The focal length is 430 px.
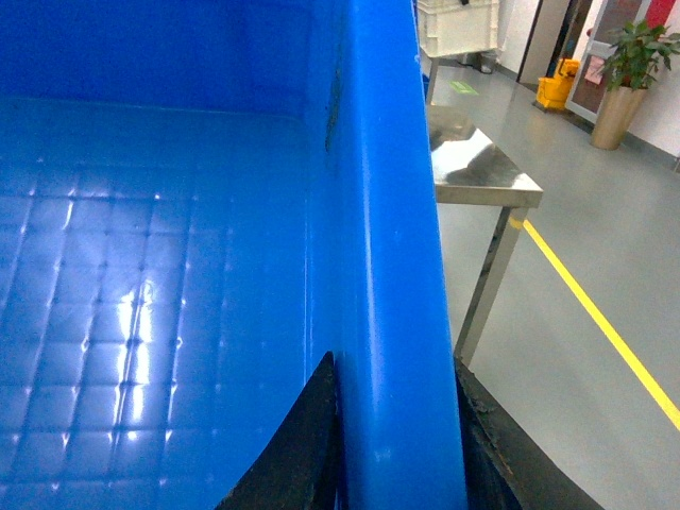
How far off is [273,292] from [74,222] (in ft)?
0.386

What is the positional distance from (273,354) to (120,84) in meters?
0.182

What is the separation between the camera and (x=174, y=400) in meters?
0.209

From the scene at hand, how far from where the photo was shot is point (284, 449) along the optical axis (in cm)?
6.9

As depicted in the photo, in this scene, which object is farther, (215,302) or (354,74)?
(215,302)

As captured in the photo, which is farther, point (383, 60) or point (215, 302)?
point (215, 302)

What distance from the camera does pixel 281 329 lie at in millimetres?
225

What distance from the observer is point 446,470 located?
65 mm

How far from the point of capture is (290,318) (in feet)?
0.744

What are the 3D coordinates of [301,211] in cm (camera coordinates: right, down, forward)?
(-2.7, -3.0, 24.5)

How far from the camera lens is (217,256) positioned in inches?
9.34

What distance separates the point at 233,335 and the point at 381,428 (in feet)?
0.563

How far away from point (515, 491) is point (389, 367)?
26 millimetres

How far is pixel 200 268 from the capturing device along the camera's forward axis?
9.22 inches

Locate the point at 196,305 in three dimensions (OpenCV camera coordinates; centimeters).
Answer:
(-8.1, 2.2, 22.7)

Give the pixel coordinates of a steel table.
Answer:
(477,175)

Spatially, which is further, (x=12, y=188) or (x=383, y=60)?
(x=12, y=188)

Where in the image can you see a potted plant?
(628, 73)

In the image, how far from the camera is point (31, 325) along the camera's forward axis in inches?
8.49
